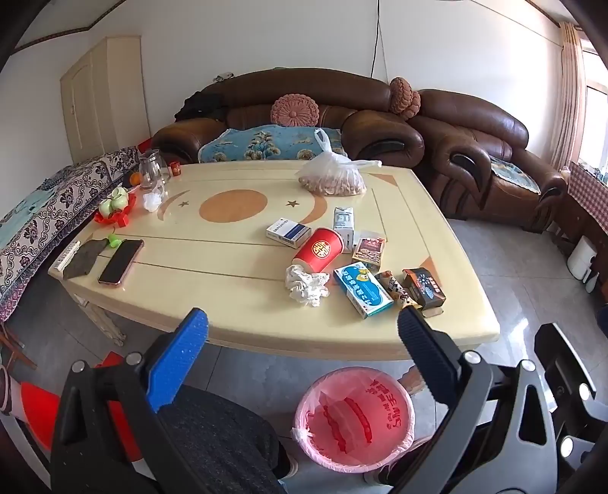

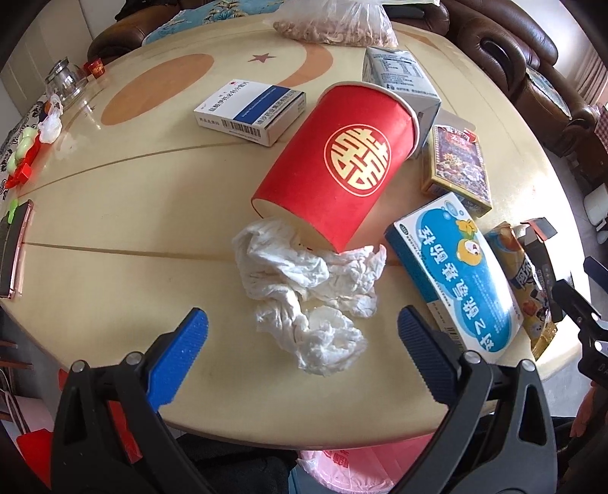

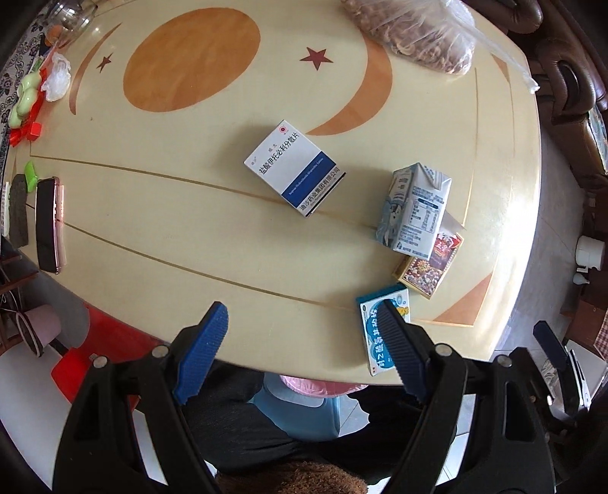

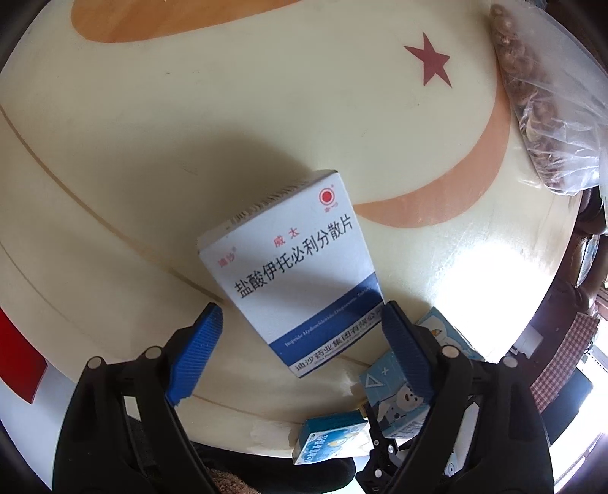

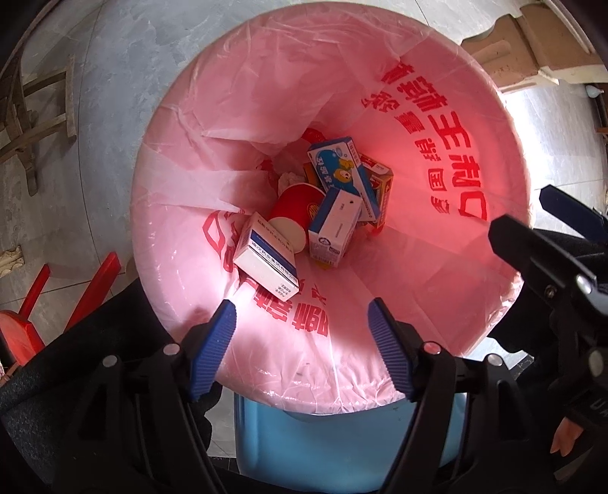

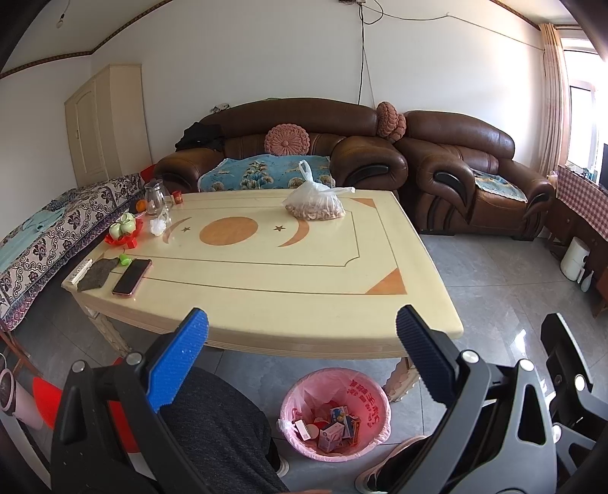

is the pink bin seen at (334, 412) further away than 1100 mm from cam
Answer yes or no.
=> No
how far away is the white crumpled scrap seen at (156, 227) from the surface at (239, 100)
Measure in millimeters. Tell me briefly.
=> roughly 1823 mm
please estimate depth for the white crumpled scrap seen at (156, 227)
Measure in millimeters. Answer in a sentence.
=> It's roughly 730 mm from the lens.
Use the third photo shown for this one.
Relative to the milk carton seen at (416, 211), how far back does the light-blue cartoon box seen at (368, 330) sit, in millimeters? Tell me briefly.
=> Just about 64 mm.
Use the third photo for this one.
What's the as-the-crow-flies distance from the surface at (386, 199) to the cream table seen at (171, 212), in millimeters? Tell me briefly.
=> Approximately 243 mm.
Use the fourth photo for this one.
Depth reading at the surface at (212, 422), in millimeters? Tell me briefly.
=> Looks like 162 mm.
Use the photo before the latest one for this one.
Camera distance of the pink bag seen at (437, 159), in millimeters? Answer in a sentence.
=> That's 183 mm.
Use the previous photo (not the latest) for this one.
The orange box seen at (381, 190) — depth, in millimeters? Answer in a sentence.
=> The depth is 263 mm.
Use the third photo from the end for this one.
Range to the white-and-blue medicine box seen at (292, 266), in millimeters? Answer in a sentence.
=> The camera is 94 mm from the white-and-blue medicine box seen at (292, 266).
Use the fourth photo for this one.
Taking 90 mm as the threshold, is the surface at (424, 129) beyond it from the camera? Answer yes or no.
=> Yes
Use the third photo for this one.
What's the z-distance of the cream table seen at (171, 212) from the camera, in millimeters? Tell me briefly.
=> 235 mm.
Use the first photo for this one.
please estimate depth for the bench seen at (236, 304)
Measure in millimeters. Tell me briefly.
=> Close to 391 mm.
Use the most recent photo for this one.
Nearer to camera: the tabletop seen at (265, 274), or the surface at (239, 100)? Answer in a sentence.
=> The tabletop seen at (265, 274) is nearer the lens.
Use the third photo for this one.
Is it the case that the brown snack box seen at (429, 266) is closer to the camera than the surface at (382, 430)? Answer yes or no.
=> Yes
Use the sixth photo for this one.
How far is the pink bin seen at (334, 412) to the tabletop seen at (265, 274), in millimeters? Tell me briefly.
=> 479 mm
